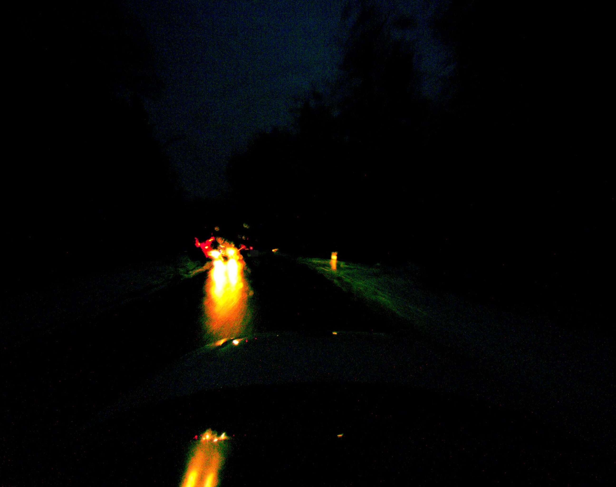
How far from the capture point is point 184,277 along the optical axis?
1099 centimetres

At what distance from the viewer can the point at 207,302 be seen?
659cm

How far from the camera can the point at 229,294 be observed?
24.3ft

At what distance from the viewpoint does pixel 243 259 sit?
1123 inches

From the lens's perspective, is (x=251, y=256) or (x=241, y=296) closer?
(x=241, y=296)

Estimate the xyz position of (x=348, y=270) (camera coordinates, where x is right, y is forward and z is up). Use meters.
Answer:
(2.06, 13.17, -1.61)

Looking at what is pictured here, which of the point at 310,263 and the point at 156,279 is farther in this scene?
the point at 310,263

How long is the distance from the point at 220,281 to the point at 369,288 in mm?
6615

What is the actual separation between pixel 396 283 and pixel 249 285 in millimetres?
6394

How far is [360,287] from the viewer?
7.71 m

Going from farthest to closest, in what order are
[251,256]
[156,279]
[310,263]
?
1. [251,256]
2. [310,263]
3. [156,279]

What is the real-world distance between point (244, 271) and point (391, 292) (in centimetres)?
886

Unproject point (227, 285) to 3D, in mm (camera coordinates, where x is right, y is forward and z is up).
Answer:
(-3381, 9143, -1690)

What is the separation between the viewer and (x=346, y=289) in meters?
7.08

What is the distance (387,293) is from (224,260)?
881 inches

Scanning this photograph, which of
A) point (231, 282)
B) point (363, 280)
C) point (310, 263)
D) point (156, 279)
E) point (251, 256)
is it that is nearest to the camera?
point (363, 280)

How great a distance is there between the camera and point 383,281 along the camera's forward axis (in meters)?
10.5

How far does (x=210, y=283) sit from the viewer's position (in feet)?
32.9

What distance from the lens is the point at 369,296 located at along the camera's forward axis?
6.45 m

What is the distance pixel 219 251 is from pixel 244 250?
3.32 m

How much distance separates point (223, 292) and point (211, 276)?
5260mm

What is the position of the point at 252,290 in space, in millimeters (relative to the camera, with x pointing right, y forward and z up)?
(-2042, 7828, -1618)

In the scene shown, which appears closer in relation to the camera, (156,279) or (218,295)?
(218,295)
